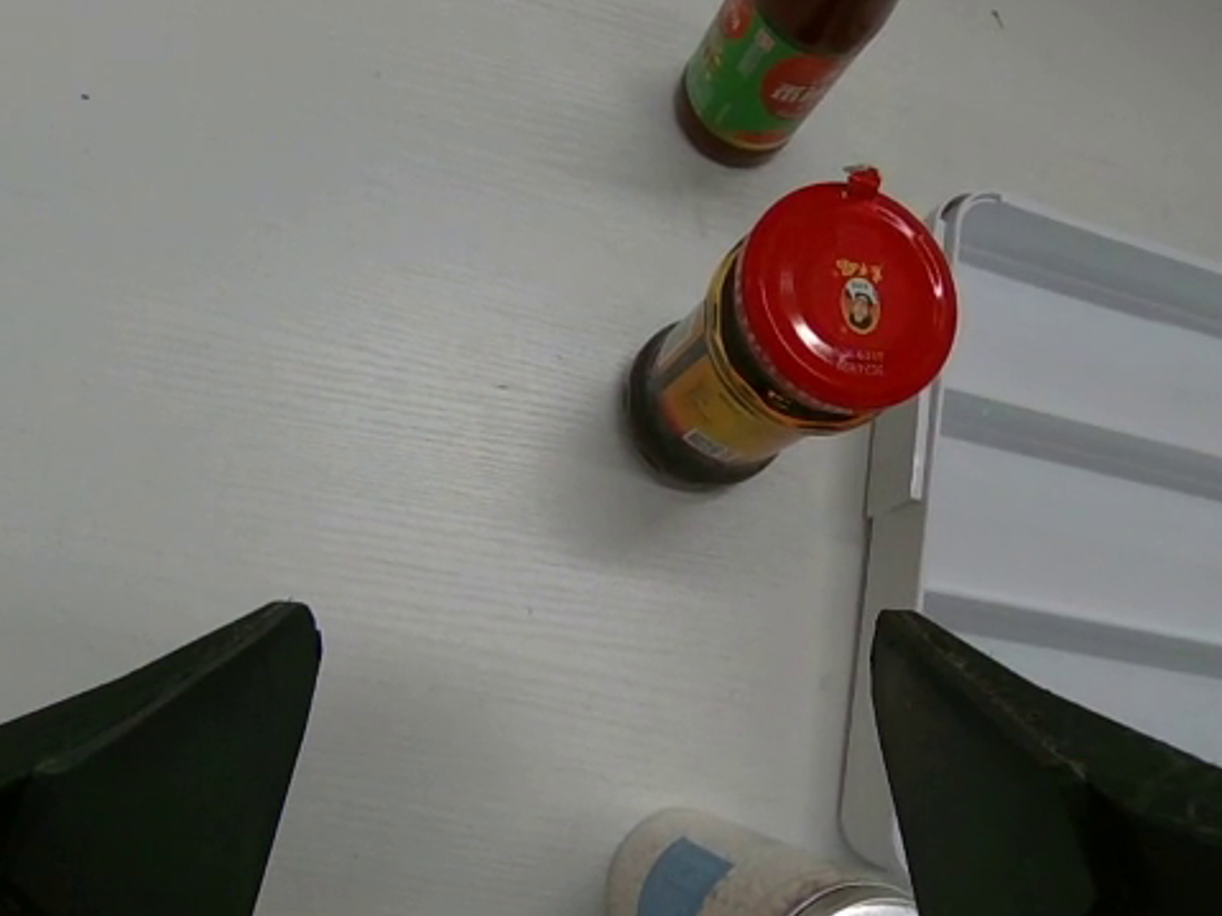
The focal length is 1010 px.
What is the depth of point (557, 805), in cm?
36.5
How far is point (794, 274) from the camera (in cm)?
26.8
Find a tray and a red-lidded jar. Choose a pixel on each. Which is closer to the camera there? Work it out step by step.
Tray: at (1162, 488), depth ~ 45.0 cm
Red-lidded jar: at (827, 317), depth ~ 26.9 cm
Compare the depths: 26.9 < 45.0
Closer to the camera: red-lidded jar
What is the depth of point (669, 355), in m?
0.340
